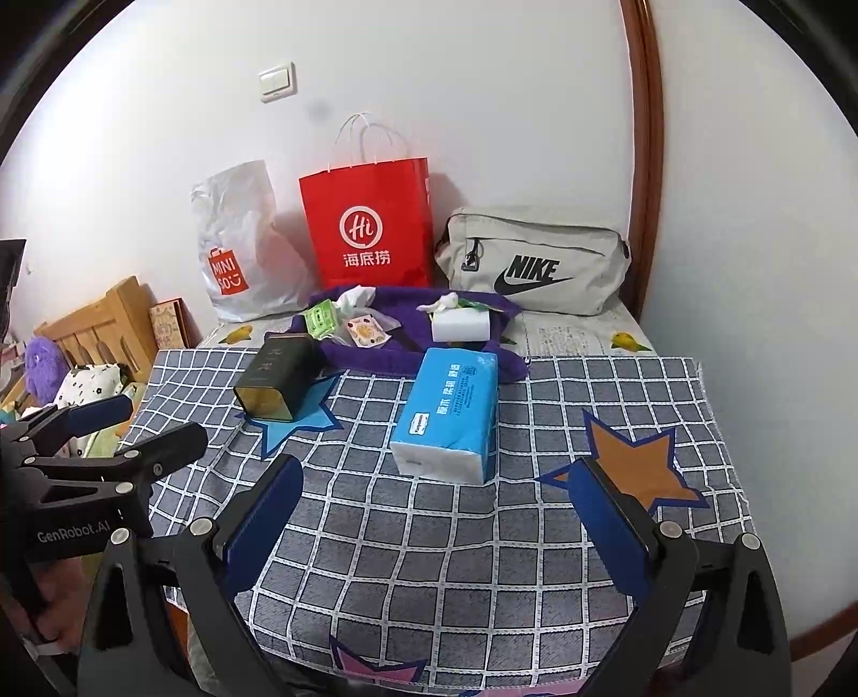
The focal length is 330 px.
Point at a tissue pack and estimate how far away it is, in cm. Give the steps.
Location: (442, 431)
Edge pixels: (402, 412), (494, 418)
Size in the image = √((494 - 402)² + (418 - 412)²) = 92 px
Physical size ≈ 9.2 cm
Depth = focal length · physical size / size in the image = 330 · 9.2 / 92 = 33.0 cm
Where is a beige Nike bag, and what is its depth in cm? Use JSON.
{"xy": [546, 260], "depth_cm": 54.2}
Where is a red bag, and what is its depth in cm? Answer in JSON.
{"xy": [368, 214], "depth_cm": 55.2}
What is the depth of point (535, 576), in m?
0.229
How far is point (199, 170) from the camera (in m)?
0.574
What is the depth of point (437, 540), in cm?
27.0
